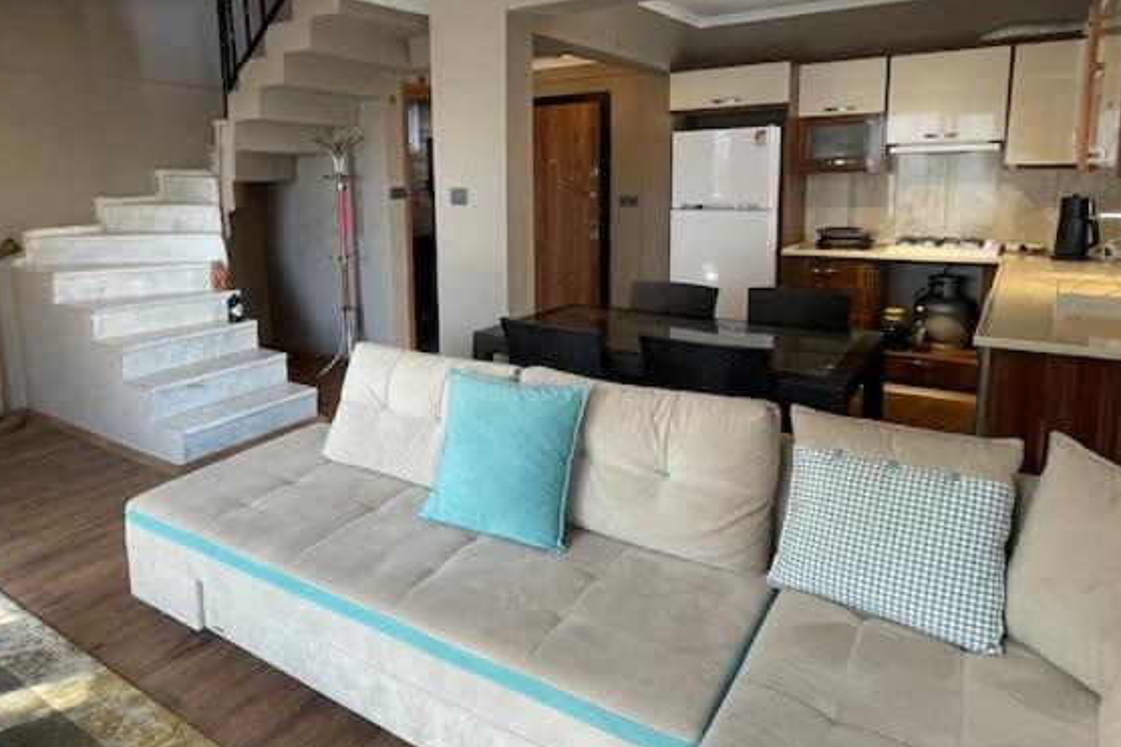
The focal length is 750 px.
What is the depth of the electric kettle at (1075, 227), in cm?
427.3
